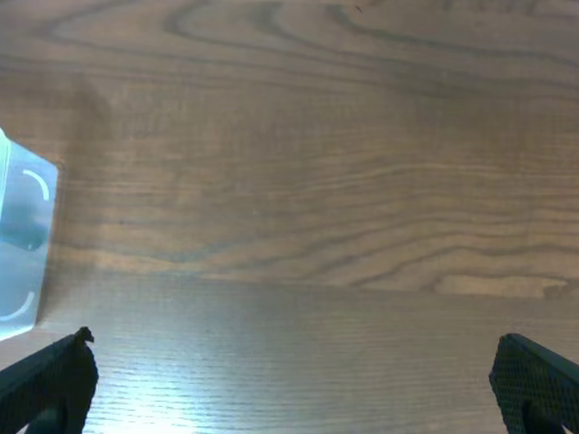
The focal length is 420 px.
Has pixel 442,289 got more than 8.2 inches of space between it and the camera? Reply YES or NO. YES
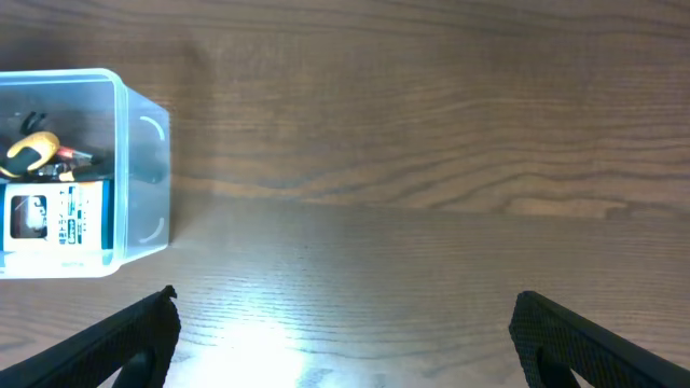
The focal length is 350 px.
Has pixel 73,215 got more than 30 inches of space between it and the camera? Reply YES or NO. NO
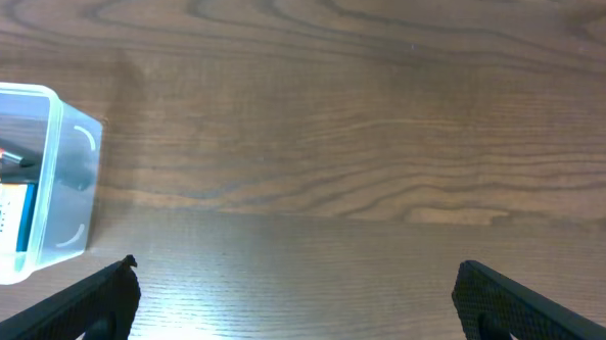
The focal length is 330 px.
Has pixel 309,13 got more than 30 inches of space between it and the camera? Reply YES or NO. NO
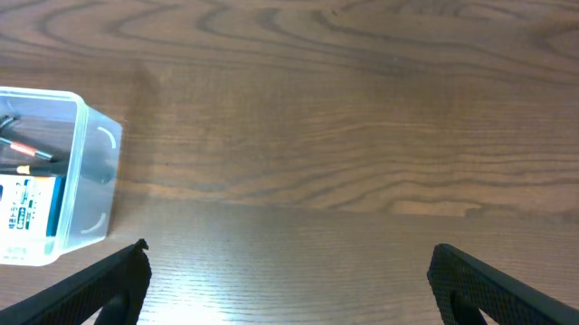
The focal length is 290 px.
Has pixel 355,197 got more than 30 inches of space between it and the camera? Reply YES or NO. NO
